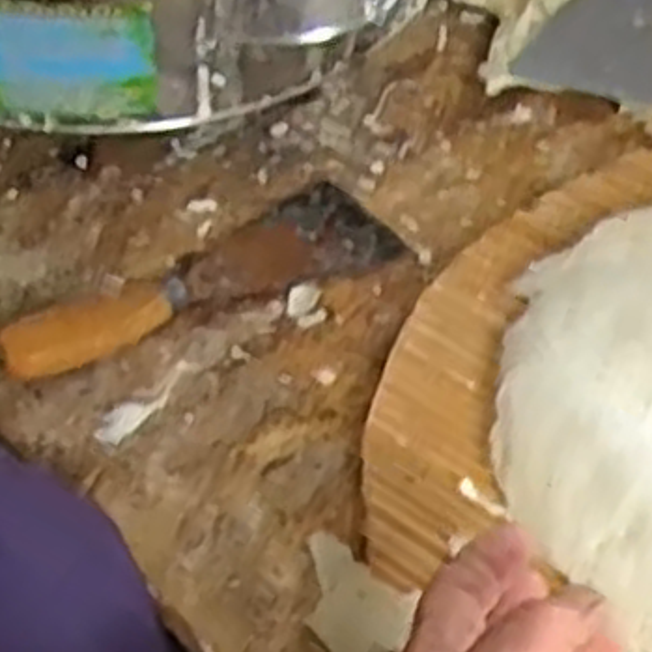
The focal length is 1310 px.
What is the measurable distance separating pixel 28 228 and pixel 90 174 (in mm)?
52

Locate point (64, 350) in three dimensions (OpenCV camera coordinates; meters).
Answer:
(-0.116, 0.011, 0.580)

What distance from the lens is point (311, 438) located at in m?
0.569

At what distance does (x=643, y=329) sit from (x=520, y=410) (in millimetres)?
71

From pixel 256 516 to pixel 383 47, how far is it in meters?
0.340

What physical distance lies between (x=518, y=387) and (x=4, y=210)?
28.6 centimetres

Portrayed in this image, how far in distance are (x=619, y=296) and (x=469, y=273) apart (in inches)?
2.82

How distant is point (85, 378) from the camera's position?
0.590m

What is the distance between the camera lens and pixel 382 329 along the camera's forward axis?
2.016ft

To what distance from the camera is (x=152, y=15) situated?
24.67 inches

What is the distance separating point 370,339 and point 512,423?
0.322 ft

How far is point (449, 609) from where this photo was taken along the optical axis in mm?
423

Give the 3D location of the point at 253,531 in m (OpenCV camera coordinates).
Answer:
(-0.030, 0.083, 0.533)

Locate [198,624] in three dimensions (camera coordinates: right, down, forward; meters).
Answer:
(-0.049, 0.115, 0.505)

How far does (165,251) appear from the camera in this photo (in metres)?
0.661

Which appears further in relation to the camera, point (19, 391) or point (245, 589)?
point (19, 391)

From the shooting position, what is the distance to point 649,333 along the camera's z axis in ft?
1.848

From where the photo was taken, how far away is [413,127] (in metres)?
0.719

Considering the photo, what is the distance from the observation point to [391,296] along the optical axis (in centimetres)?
62.7
